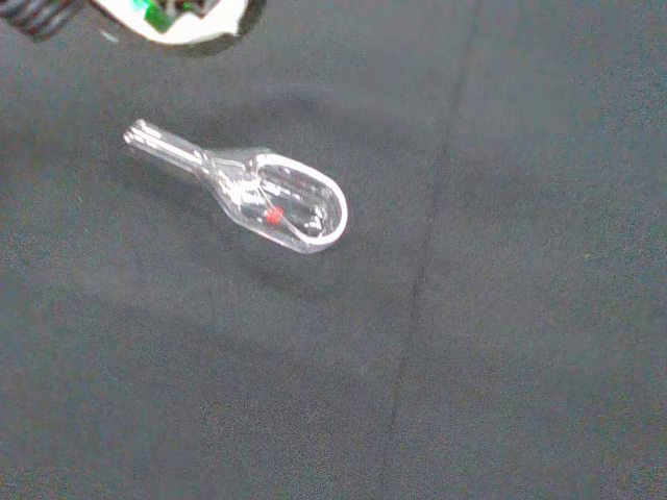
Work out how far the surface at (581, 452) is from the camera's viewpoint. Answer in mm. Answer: 282 mm.
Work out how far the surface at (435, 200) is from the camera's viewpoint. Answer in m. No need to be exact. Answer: 0.32 m.
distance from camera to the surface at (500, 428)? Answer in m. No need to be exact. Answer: 0.28 m.
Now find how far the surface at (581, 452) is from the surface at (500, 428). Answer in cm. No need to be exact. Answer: 4 cm.
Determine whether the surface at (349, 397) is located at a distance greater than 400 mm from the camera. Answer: No.
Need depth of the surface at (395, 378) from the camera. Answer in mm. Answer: 278 mm.
